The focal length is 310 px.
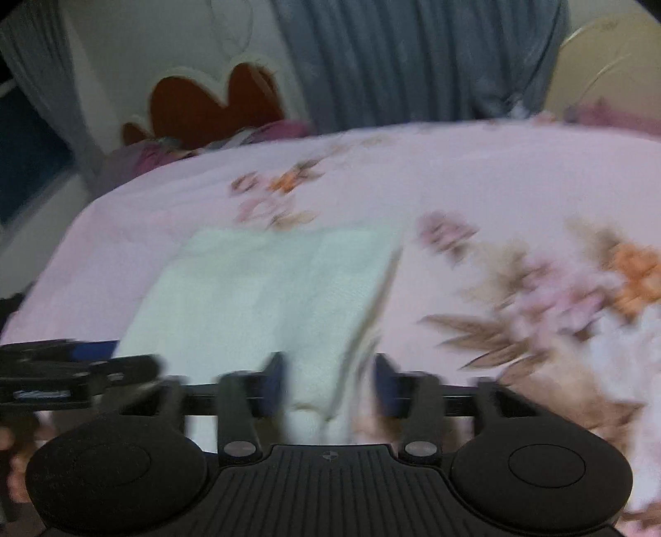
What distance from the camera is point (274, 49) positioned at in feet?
3.918

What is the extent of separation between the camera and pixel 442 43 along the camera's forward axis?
3.136 feet

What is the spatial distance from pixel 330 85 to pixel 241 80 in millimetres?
501

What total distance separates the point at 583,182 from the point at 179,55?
1969 mm

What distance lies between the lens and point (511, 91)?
1.012m

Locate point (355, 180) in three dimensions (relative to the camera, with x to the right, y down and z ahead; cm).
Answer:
(2.6, -11.5, 32.1)

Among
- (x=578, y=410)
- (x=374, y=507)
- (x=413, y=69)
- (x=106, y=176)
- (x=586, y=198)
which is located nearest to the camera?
(x=374, y=507)

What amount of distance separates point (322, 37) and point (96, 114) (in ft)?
5.672

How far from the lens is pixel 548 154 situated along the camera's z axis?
0.918 feet

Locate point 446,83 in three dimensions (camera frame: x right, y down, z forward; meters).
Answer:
(0.519, -0.909, 1.090)

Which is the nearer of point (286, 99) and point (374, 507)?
point (374, 507)

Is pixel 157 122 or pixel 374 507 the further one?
pixel 157 122

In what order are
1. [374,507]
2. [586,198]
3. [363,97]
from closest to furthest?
[374,507] → [586,198] → [363,97]

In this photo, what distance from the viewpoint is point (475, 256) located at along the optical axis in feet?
0.716

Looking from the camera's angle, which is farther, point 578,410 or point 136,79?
point 136,79

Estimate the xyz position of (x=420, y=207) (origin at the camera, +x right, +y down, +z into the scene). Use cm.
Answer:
(8.1, -7.1, 26.6)

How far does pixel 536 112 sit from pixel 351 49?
34.82 inches

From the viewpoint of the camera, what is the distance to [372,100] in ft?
4.132

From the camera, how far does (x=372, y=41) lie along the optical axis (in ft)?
3.419

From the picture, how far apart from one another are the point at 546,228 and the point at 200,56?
186.5 cm

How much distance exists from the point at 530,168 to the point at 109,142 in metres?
2.489

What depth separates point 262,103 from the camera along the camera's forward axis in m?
1.402

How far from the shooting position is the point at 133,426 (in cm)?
5.3
